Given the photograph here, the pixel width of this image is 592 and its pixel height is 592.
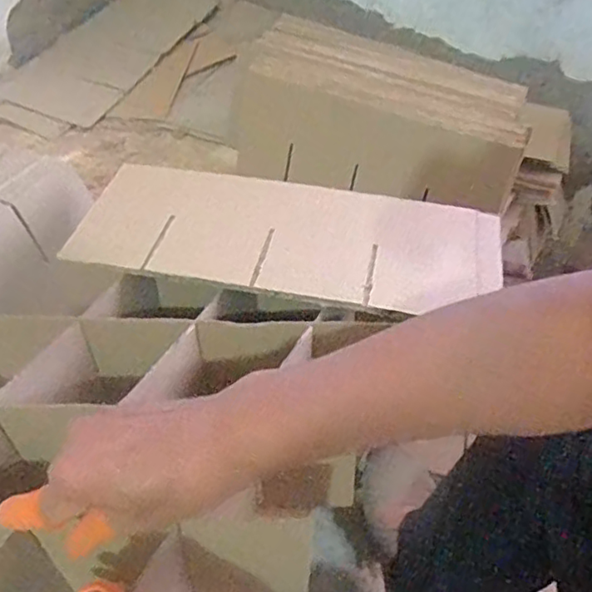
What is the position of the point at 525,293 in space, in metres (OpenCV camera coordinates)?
(0.110, -0.001, 0.294)

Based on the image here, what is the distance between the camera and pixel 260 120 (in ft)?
2.402

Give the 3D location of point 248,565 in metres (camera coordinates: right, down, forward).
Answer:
(-0.060, 0.337, 0.766)

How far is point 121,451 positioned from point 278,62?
542 mm

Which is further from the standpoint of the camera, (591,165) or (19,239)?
(591,165)

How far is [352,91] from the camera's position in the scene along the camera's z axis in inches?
26.02

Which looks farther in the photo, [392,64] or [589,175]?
[589,175]

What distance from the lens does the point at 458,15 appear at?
2.987 ft

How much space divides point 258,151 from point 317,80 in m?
0.119

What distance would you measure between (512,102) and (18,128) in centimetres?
64.0

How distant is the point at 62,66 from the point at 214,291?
0.633 meters

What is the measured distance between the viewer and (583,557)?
41.6 cm

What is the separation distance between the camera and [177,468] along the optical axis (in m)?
0.285

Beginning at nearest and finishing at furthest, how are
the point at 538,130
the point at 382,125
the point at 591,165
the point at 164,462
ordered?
the point at 164,462, the point at 382,125, the point at 538,130, the point at 591,165

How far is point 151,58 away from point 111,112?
125 mm

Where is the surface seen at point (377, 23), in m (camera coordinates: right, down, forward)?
(0.131, -0.439, 0.988)

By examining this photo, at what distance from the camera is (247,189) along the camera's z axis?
53.6 cm

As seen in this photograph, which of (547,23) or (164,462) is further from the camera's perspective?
(547,23)

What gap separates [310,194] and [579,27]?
1.784 ft

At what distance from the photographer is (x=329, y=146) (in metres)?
0.697

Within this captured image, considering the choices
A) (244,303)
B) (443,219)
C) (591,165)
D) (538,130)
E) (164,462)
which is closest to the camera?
(164,462)

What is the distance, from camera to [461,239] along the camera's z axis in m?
0.491

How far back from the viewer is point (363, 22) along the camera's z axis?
99.8 cm
